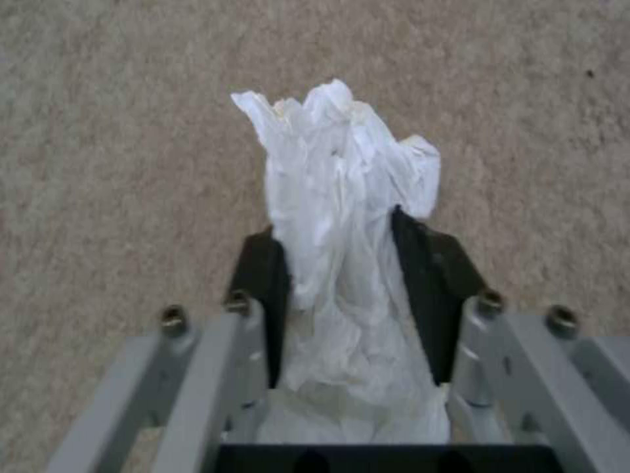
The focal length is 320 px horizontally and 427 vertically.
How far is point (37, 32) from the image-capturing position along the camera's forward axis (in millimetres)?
169

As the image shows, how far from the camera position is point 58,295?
0.441 ft

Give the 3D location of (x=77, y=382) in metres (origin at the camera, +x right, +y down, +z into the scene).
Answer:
(-0.093, 0.043, 0.125)

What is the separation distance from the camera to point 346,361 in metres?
0.107

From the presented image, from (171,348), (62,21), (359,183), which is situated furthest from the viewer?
(62,21)

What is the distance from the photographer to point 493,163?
133 mm

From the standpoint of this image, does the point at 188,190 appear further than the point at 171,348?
Yes

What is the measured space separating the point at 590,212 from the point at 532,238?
24 mm

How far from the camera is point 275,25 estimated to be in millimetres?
158

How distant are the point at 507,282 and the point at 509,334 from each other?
0.062m

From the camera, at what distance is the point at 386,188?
0.393 ft

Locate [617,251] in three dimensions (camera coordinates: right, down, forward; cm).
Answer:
(11.5, 0.4, 12.0)

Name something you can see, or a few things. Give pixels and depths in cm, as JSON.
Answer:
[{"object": "crumpled white tissue", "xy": [348, 150], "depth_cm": 11.8}]

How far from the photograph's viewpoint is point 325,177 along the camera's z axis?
11.4cm

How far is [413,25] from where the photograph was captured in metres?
0.152

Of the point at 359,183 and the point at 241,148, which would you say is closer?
the point at 359,183

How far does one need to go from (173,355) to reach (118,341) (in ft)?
0.230

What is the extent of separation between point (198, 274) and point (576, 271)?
14.8 cm
